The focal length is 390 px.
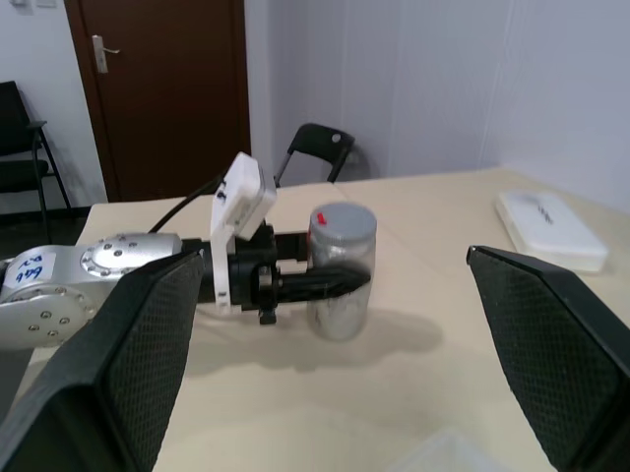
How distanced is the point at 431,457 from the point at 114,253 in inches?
9.76

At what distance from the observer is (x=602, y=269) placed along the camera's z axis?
1.537 ft

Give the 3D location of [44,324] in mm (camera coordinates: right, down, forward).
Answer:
(-169, 59, 248)

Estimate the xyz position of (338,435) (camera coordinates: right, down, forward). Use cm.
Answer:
(1.9, 13.5, 25.7)

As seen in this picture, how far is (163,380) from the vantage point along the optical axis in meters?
0.073

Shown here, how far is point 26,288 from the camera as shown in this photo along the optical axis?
0.240 meters

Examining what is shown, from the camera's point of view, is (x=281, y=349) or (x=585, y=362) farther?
(x=281, y=349)

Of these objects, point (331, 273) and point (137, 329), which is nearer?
point (137, 329)

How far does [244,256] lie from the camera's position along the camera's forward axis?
0.275m

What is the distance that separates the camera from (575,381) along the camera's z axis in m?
0.064

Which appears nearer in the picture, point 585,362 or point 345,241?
point 585,362

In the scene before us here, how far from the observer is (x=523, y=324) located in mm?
79

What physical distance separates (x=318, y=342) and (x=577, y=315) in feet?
0.943

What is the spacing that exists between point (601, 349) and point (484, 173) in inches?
32.87

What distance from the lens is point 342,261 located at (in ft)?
0.978

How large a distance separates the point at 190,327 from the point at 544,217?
0.567m

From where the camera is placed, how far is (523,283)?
79mm
